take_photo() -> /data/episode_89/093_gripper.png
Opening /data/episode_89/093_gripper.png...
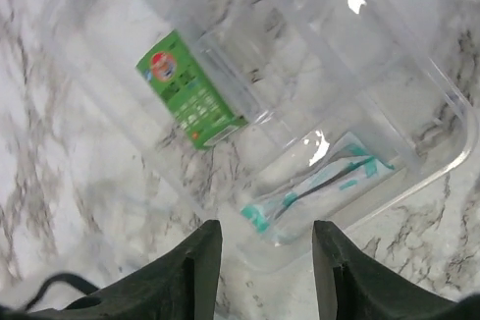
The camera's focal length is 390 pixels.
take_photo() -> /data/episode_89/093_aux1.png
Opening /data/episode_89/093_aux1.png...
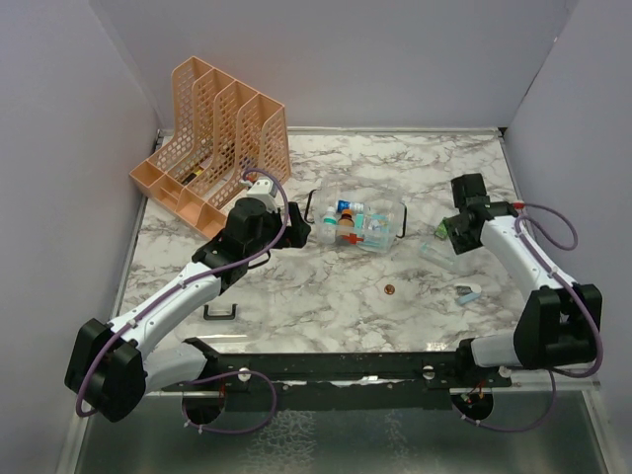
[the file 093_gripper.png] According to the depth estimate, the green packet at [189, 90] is 20.7 cm from the camera.
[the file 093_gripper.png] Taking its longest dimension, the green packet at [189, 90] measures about 6.1 cm.
